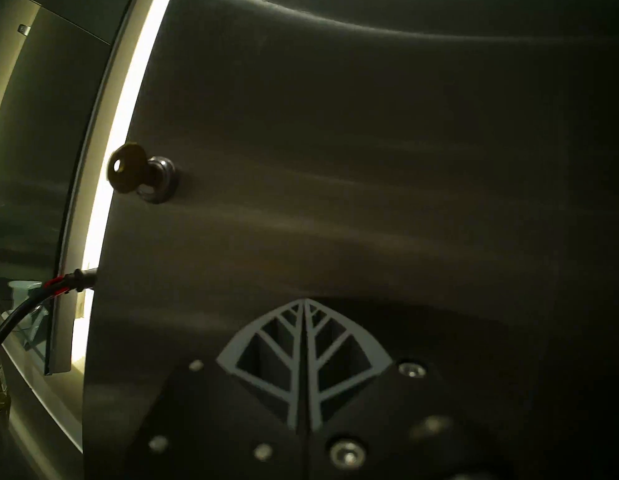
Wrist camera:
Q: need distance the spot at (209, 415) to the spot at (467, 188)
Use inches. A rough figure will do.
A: 5 in
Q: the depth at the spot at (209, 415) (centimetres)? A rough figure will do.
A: 6 cm
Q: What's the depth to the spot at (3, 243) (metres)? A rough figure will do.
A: 0.39 m
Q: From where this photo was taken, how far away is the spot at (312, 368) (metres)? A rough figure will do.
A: 0.09 m
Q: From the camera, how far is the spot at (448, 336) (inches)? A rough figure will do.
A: 5 in
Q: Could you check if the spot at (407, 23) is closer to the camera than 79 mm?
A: no
